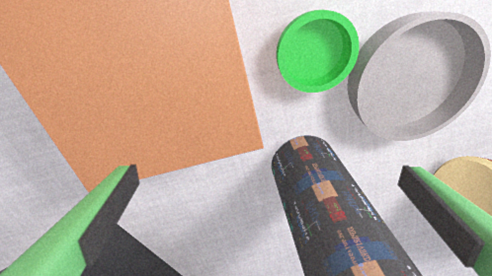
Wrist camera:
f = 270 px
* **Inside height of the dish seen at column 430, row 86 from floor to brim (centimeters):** 1.5
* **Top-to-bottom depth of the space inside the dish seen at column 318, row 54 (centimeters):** 1.1
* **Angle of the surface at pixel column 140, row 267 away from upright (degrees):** 0
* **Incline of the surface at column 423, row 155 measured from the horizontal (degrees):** 0
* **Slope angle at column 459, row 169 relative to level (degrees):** 90
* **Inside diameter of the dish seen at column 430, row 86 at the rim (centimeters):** 8.5
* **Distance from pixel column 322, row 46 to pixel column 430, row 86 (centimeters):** 9.3
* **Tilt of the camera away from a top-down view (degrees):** 32
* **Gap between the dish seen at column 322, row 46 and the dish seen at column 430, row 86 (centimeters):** 0.5
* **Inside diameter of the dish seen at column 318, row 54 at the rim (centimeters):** 4.4
